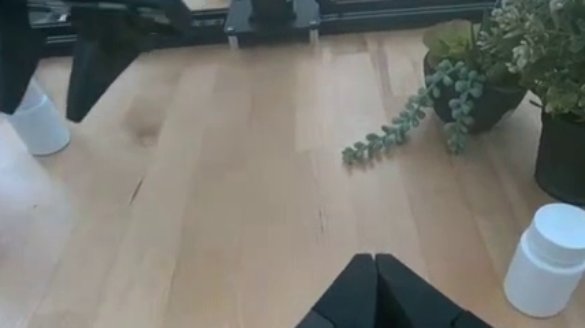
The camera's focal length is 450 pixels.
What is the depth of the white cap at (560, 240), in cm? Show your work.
True size ~ 3.9 cm
Edge pixels: (549, 263), (577, 206)
Apparent size = sqrt((577 - 549)**2 + (263 - 206)**2) = 64 px
Depth = focal length * true size / apparent size = 450 * 3.9 / 64 = 27.4 cm
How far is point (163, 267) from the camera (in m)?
0.337
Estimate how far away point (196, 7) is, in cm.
64.6
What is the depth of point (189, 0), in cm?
67.9
